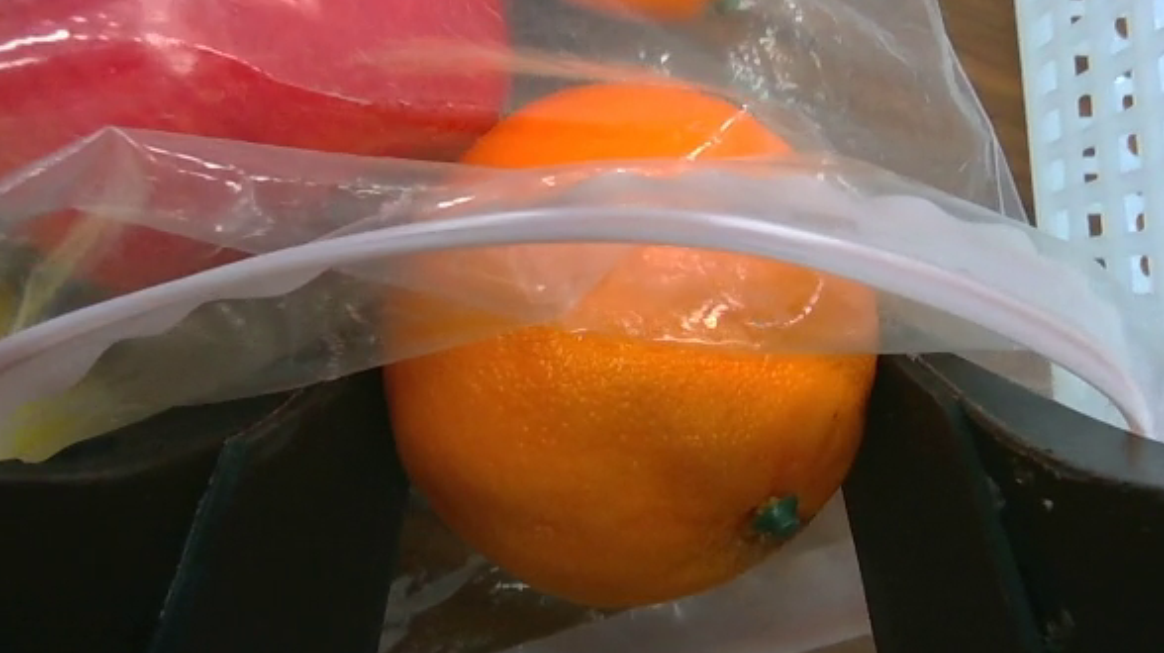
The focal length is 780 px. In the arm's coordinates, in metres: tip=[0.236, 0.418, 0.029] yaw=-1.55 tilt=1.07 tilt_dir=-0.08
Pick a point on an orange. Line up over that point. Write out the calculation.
Orange: pixel (618, 487)
Spot straight below the gripper: (626, 305)
Offset right in the picture ≈ -0.009 m
Offset up in the picture ≈ -0.026 m
Picture right, in the arm's axes = (cos(yaw), sin(yaw)) = (cos(-1.55), sin(-1.55)) = (0.021, -1.000)
Picture up, in the arm's axes = (-sin(yaw), cos(yaw)) = (1.000, 0.021)
Move = offset right × picture right + offset up × picture up = -0.009 × (0.021, -1.000) + (-0.026) × (1.000, 0.021) = (-0.026, 0.008) m
Target = tip + move = (0.236, 0.418) + (-0.026, 0.008) = (0.210, 0.426) m
Length of the move = √((-0.026)² + 0.008²) = 0.027 m
Lined up before moving (within 0.02 m)? 0.027 ≥ 0.02, so no
